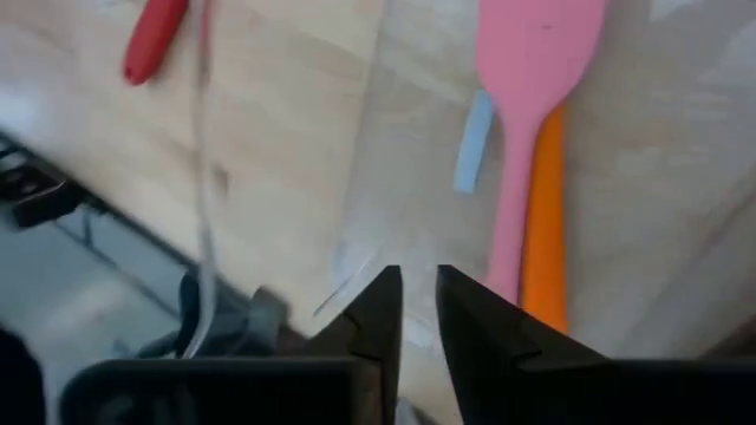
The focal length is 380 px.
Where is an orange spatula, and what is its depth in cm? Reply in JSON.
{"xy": [543, 224], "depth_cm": 14.9}
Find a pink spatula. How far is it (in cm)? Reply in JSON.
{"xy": [520, 142], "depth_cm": 14.3}
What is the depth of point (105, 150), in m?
0.28
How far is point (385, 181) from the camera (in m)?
0.19
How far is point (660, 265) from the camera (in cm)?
14.7
